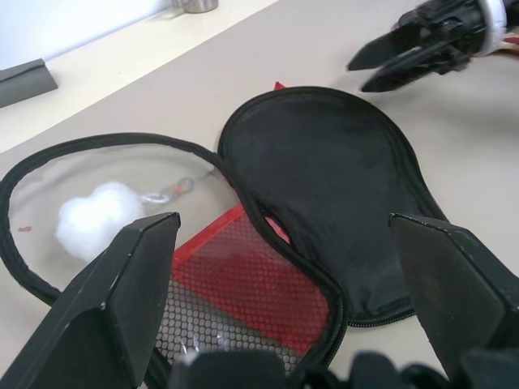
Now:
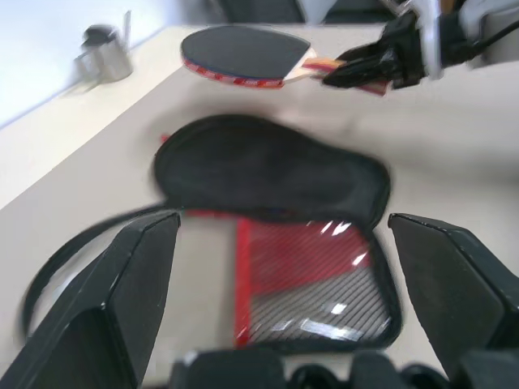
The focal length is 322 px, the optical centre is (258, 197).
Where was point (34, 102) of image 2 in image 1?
[123, 20]
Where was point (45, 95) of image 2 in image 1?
[133, 15]
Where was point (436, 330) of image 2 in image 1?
on the gripper
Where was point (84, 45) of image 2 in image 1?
out of view
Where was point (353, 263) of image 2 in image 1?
hidden
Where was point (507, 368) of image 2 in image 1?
on the gripper
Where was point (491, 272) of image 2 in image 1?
on the gripper
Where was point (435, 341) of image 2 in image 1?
on the gripper
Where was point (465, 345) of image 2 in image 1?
on the gripper
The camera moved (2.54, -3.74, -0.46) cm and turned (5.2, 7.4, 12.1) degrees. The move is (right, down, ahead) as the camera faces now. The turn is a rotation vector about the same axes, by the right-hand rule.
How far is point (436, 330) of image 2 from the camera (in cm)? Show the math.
Same point in image 1: it moves with the camera, so can't triangulate
Estimated depth ≈ 7.7 cm
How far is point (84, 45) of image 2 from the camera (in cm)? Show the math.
Same point in image 1: out of view, so can't triangulate
Estimated depth ≈ 60.7 cm
